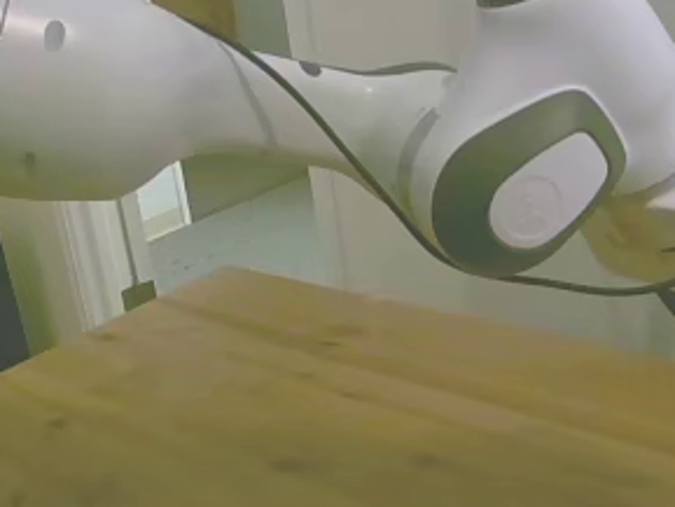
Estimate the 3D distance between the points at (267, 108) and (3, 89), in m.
0.186
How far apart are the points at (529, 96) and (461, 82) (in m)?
0.037
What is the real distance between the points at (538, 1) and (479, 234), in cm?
12.1
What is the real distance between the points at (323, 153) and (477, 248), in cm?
13.1
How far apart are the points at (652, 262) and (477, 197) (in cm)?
20.4
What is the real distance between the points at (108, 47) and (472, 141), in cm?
18.2
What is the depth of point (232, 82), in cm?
51.2
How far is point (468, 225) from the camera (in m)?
0.463
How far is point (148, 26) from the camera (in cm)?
40.6
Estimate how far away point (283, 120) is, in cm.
53.8
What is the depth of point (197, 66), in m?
0.455
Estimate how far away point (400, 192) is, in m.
0.504
